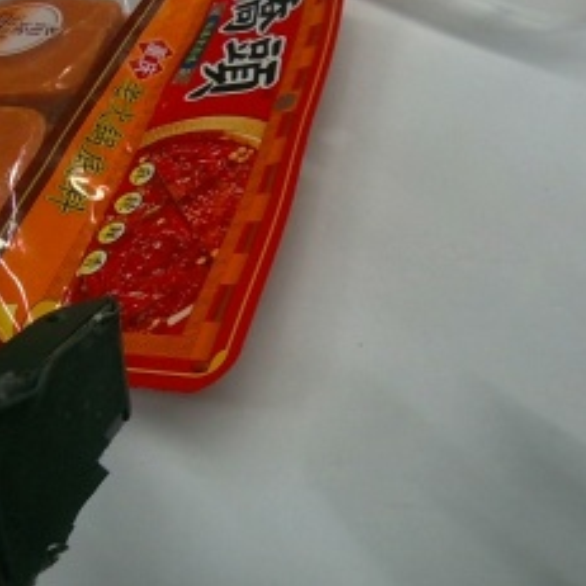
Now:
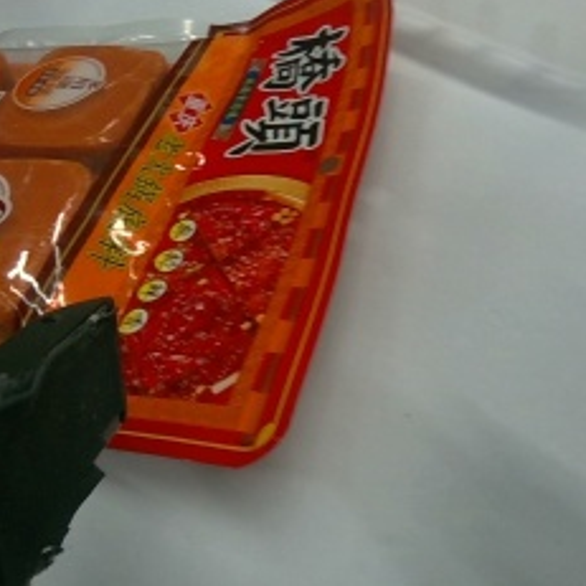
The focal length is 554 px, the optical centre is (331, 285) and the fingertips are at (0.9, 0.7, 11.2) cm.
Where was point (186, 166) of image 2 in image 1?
[145, 112]
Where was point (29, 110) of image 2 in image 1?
out of view
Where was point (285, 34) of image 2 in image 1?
out of view
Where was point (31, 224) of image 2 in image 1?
out of view
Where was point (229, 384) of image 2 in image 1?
[184, 315]
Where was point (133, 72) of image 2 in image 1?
[88, 18]
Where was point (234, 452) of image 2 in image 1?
[187, 378]
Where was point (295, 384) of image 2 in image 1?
[247, 313]
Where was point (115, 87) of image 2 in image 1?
[71, 34]
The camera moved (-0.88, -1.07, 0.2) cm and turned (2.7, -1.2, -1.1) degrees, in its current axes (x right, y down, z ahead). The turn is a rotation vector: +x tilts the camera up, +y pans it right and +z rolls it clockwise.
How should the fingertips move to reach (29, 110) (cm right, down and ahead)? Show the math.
In image 1: out of view, so can't triangulate
Depth ≈ 20.0 cm
Right of the camera = (x − centre x) × depth ÷ focal length = (29 − 331) × 20.0 ÷ 554 = -10.9 cm
Down from the camera = (y − centre y) × depth ÷ focal length = (110 − 285) × 20.0 ÷ 554 = -6.3 cm
Offset = (right, down, depth) − fingertips = (-10.9, -6.3, 20.0) − (0.9, 0.7, 11.2) = (-11.8, -7.0, 8.8) cm
Between the fingers? no
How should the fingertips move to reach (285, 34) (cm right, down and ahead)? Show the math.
In image 1: out of view, so can't triangulate
Depth ≈ 21.5 cm
Right of the camera = (x − centre x) × depth ÷ focal length = (285 − 331) × 21.5 ÷ 554 = -1.8 cm
Down from the camera = (y − centre y) × depth ÷ focal length = (34 − 285) × 21.5 ÷ 554 = -9.7 cm
Offset = (right, down, depth) − fingertips = (-1.8, -9.7, 21.5) − (0.9, 0.7, 11.2) = (-2.7, -10.4, 10.3) cm
Between the fingers? no
